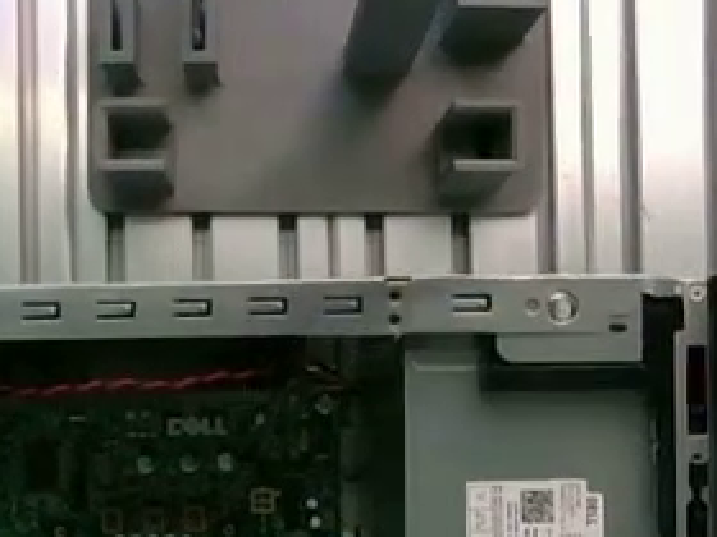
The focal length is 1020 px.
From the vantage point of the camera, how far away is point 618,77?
49.9 centimetres

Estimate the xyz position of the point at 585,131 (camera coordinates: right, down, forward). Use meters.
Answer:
(0.104, -0.061, 0.494)

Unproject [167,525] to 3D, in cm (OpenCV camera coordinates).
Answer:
(-8.4, 11.3, 43.1)

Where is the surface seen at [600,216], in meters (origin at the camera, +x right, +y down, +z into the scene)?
(0.111, -0.023, 0.488)

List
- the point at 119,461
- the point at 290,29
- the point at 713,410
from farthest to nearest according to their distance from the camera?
the point at 290,29 → the point at 119,461 → the point at 713,410

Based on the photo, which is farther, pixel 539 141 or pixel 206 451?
pixel 539 141

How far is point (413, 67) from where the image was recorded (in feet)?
1.583

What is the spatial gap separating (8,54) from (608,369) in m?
0.310

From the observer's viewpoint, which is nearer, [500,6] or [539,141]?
[500,6]

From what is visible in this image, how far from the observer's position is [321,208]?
46.9 centimetres

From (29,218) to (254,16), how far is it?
0.137m

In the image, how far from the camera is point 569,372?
0.314 metres

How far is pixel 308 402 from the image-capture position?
1.471ft

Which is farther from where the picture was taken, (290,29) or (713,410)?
(290,29)

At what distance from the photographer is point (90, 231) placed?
1.511 feet

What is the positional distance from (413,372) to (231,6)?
233 mm

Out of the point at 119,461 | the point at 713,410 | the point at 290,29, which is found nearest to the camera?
the point at 713,410

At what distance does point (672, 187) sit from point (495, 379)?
219mm

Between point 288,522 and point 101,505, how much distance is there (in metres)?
0.083

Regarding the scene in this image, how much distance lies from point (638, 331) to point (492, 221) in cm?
17.9

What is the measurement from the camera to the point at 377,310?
11.82 inches

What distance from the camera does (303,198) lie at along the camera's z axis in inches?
18.45

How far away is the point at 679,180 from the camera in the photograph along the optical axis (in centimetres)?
49.5
